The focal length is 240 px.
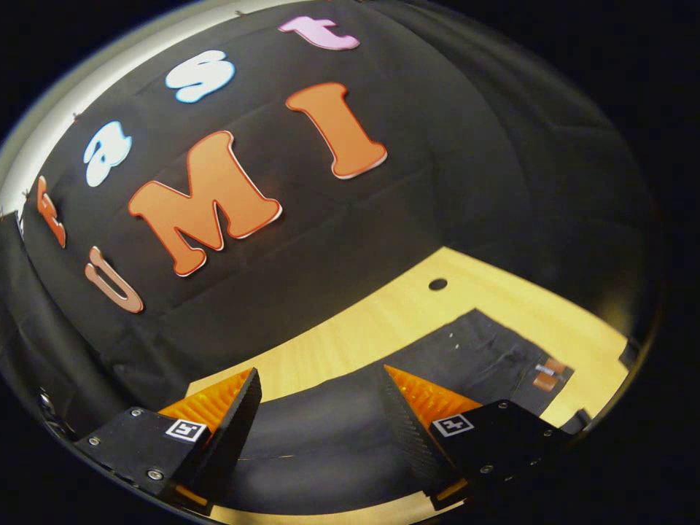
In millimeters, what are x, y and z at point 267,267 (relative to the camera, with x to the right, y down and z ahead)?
(-207, 15, 564)

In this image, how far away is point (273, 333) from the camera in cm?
66.1

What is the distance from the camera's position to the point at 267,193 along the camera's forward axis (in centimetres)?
48.6

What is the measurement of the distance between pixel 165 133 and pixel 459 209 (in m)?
0.852

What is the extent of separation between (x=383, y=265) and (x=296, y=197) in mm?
326

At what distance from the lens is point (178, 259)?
0.476 meters

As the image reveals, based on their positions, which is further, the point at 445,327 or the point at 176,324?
the point at 176,324

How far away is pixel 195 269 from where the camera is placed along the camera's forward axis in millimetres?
503

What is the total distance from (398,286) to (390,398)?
0.587 meters

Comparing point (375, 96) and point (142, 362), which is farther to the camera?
point (142, 362)

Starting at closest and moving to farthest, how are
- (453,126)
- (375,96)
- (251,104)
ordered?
(251,104) < (375,96) < (453,126)

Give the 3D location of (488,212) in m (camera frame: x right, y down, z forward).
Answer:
(0.465, -0.185, 0.660)

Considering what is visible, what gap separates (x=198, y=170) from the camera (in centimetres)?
41.0

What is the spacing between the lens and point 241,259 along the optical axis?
0.533 m

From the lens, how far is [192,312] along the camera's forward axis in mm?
554

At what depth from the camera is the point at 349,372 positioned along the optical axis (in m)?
0.438

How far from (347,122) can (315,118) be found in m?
0.077

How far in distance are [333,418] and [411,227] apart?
1.852 ft

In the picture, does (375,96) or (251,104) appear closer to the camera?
(251,104)

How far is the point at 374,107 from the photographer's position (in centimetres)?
46.7

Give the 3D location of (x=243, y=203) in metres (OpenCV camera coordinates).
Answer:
(-0.236, -0.156, 0.475)

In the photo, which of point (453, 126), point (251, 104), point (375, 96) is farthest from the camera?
point (453, 126)

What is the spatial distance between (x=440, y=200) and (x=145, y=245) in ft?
2.758
